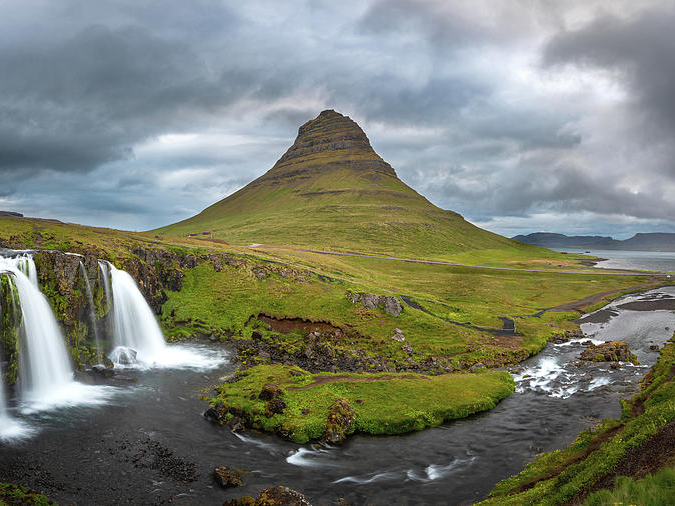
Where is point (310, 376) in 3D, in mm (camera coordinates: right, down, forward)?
(-2612, 11904, 38973)

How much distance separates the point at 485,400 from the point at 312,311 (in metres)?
29.4

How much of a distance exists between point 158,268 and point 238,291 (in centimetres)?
1311

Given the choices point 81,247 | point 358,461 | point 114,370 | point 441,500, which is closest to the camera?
point 441,500

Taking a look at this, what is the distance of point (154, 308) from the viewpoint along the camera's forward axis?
5626cm

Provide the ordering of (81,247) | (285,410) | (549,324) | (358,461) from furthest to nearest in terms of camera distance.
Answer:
(549,324)
(81,247)
(285,410)
(358,461)

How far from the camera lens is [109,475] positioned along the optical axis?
22.8 meters

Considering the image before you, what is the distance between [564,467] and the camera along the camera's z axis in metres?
20.7

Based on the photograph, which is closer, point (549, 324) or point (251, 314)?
point (251, 314)

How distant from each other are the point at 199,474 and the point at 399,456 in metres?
12.7

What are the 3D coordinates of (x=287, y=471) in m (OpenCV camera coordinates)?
(-3.04, 13.26, 24.57)

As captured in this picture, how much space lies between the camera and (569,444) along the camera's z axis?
28135 mm

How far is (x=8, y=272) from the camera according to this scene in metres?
34.6

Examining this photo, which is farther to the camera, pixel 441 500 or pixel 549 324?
pixel 549 324

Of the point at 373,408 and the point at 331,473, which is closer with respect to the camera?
the point at 331,473

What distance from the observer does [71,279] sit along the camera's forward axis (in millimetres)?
41793

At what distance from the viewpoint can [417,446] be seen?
28.7 m

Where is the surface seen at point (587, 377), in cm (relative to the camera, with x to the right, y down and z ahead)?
(2625, 1316, 4323)

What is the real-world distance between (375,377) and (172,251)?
151 feet

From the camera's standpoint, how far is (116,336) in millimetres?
46443

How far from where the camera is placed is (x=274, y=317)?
189 feet

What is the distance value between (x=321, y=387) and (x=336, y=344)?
15.2 m

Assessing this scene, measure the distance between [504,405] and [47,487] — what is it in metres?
33.8
